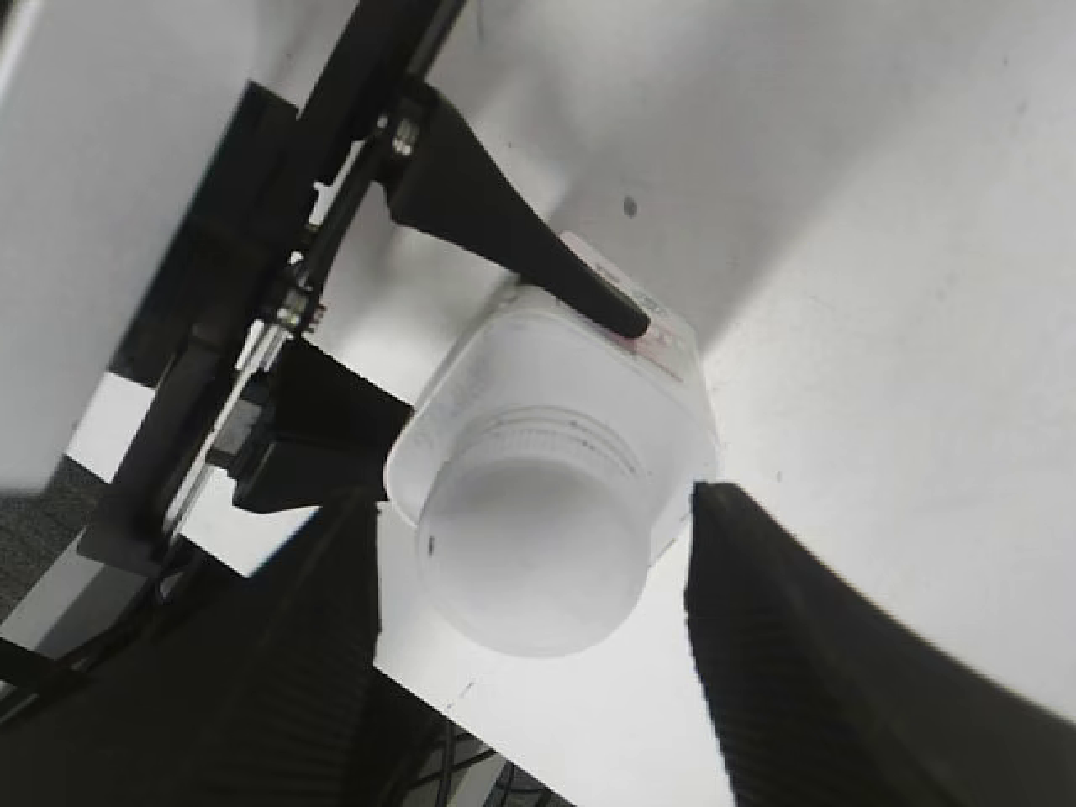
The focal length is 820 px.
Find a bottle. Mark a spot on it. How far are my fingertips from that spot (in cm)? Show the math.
Where the fingertips would meet: at (533, 546), depth ~ 12.1 cm
Bottle: at (579, 379), depth ~ 15.2 cm
Ahead = object depth - fingertip depth = 15.2 - 12.1 = 3.1 cm
Right of the fingertips ~ 0.8 cm
Down from the fingertips ~ -2.4 cm
Distance = sqrt(ahead**2 + right**2 + down**2) = sqrt(3.1**2 + 0.8**2 + (-2.4)**2) = 4.0 cm
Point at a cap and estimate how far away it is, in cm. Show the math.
Pixel: (533, 564)
Opposite edges: (532, 411), (532, 654)
Apparent span = 654 - 411 = 243 px
Real span ~ 4.1 cm
Distance = focal length * real span / apparent span = 820 * 4.1 / 243 = 13.8 cm
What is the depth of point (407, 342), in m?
0.260
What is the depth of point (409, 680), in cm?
29.5
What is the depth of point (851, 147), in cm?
22.4
